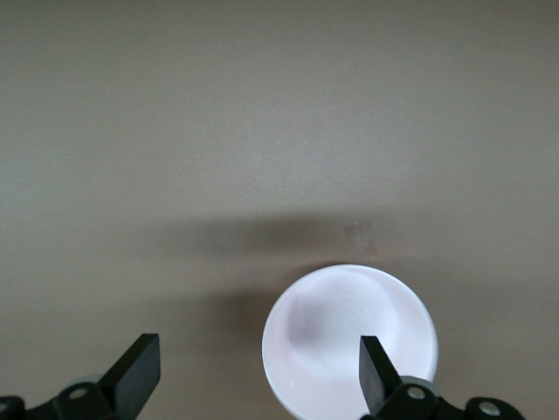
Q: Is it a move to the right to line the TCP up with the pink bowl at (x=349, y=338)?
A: Yes
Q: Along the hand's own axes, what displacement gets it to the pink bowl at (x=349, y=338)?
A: 6.5 centimetres right, then 4.7 centimetres down, then 10.4 centimetres forward
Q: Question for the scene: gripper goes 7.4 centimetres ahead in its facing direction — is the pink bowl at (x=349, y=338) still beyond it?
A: Yes
